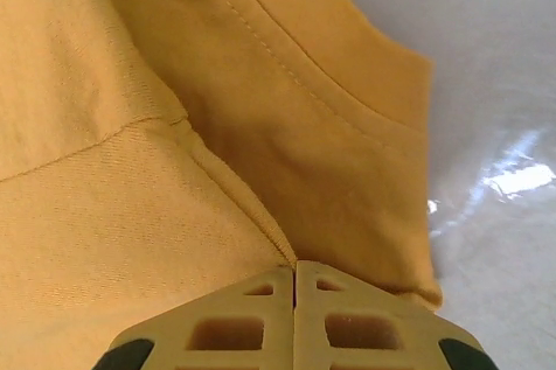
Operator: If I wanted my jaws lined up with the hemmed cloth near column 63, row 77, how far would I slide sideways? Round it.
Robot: left: 6 cm
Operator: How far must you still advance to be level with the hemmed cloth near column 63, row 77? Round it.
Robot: 4 cm
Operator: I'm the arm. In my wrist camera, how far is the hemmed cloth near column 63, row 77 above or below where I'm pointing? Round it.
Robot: up: 3 cm
